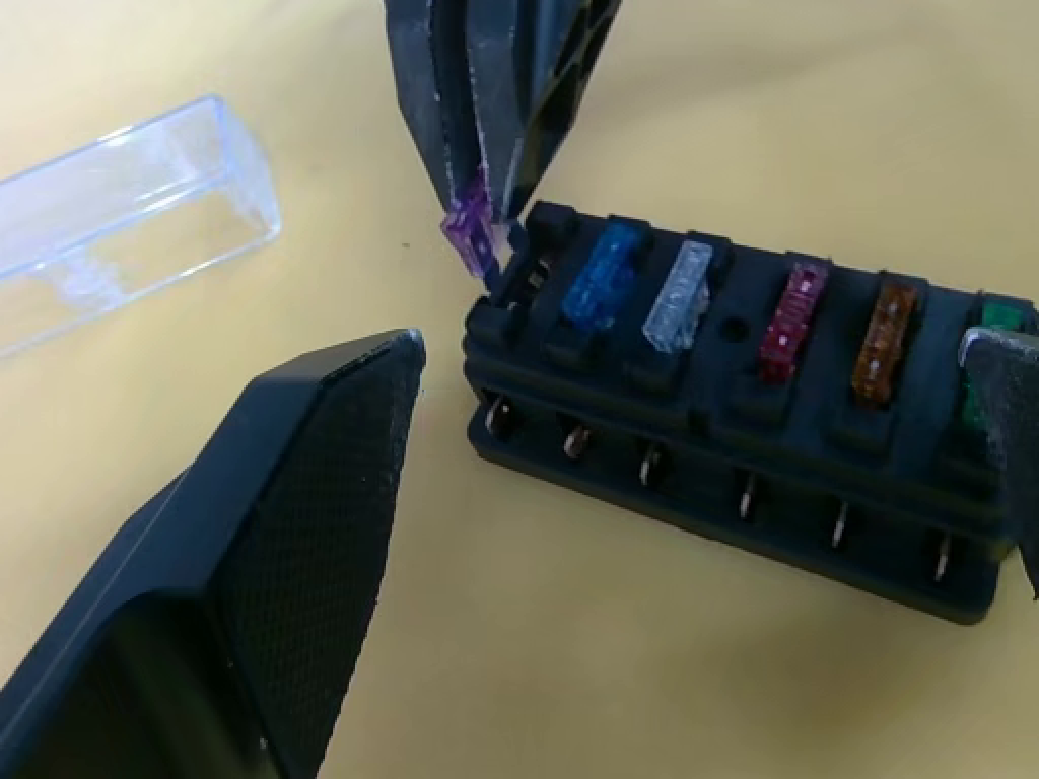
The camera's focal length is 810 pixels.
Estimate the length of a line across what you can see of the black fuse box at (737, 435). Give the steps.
True span ≈ 4.9 cm
Edge pixels: (716, 538), (775, 254)
Span in pixels = √((775 - 716)² + (538 - 254)²) = 290 px
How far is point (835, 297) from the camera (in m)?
0.134
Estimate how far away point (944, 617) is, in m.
0.120
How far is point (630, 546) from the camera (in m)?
0.137
